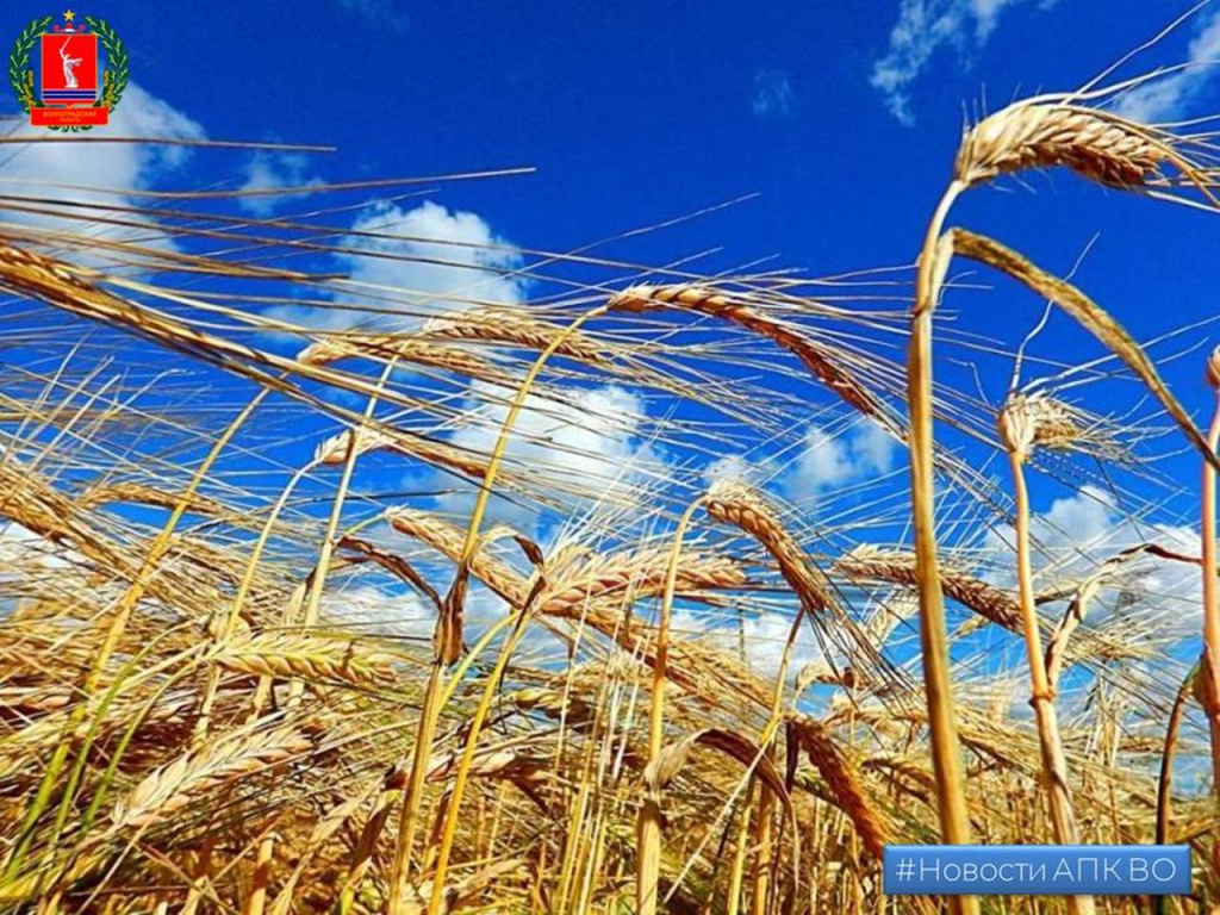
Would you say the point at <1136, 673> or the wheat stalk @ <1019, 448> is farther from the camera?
The point at <1136, 673> is further.
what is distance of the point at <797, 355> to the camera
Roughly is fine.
Roughly 69 centimetres from the viewpoint.
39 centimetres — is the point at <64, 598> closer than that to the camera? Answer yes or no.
No.
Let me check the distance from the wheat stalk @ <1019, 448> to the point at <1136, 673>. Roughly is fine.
27 centimetres
